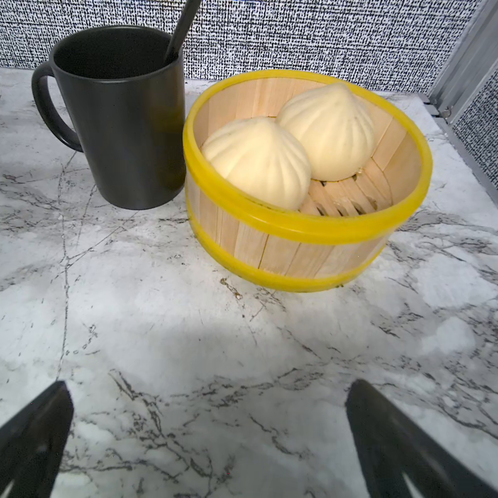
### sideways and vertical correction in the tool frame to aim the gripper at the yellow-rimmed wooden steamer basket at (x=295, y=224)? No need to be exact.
4 cm to the right, 3 cm up

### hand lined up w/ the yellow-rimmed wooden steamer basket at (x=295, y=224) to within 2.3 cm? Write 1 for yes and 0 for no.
0

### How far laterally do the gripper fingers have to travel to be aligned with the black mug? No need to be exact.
5 cm to the left

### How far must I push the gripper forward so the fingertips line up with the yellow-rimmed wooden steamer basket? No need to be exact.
7 cm

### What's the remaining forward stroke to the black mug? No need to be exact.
12 cm

